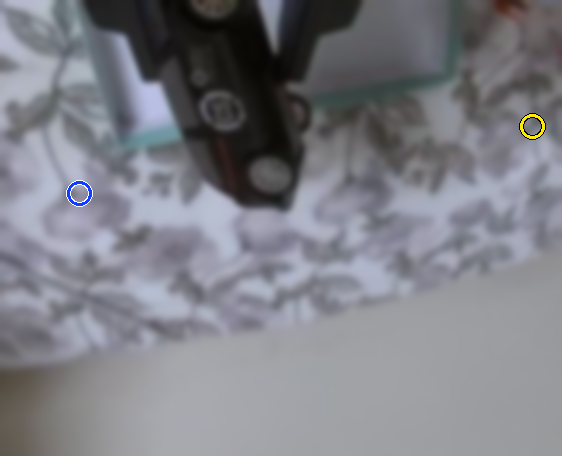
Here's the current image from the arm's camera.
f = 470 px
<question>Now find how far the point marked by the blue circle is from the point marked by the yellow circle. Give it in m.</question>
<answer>0.400</answer>
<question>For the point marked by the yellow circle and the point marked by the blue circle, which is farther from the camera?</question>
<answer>point marked by the yellow circle</answer>
